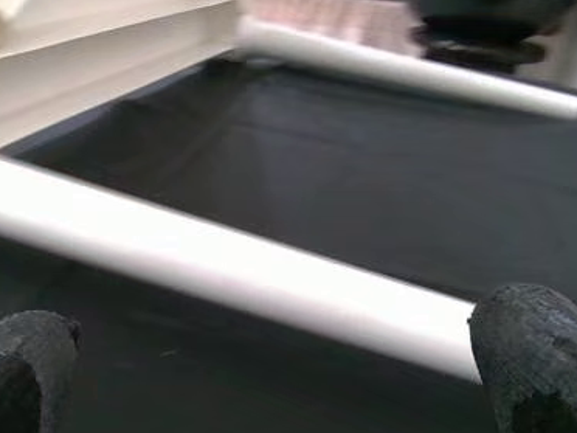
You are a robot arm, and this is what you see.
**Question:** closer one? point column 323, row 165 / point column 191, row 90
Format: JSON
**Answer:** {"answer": "point column 323, row 165"}

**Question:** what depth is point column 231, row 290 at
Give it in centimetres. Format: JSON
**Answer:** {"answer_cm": 22.4}

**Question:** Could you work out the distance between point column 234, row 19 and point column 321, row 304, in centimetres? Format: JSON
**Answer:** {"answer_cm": 53.3}

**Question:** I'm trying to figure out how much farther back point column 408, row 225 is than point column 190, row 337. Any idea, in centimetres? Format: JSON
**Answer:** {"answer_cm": 15.2}

